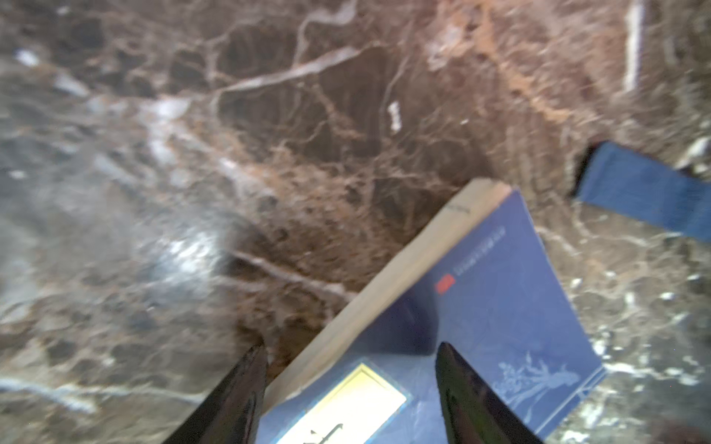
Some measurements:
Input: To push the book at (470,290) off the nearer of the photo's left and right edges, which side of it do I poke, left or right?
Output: left
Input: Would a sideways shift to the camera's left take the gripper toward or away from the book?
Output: away from
